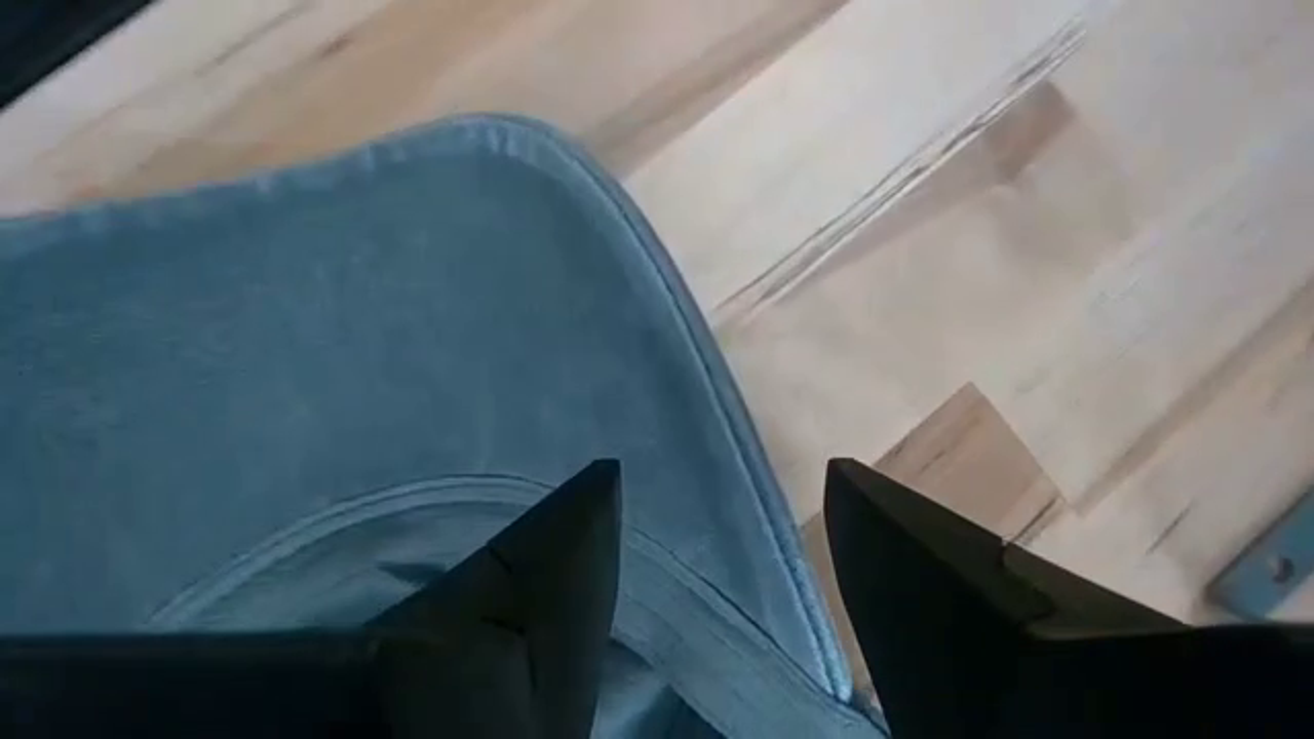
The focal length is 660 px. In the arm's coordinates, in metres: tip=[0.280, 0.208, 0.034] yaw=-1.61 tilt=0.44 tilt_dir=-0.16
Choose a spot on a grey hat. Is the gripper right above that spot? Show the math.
Grey hat: at (352, 370)
Going straight down, the gripper lands at: (707, 468)
Gap right in the picture ≈ -0.079 m
Gap up in the picture ≈ 0.021 m
Picture right, in the arm's axes = (cos(yaw), sin(yaw)) = (cos(-1.61), sin(-1.61)) = (-0.039, -0.999)
Picture up, in the arm's axes = (-sin(yaw), cos(yaw)) = (0.999, -0.039)
Move = gap right × picture right + gap up × picture up = -0.079 × (-0.039, -0.999) + 0.021 × (0.999, -0.039) = (0.024, 0.078) m
New position = tip + move = (0.280, 0.208) + (0.024, 0.078) = (0.304, 0.286) m
Distance to move = √(0.024² + 0.078²) = 0.082 m
Lined up (within 0.02 m)? 0.082 ≥ 0.02, so no
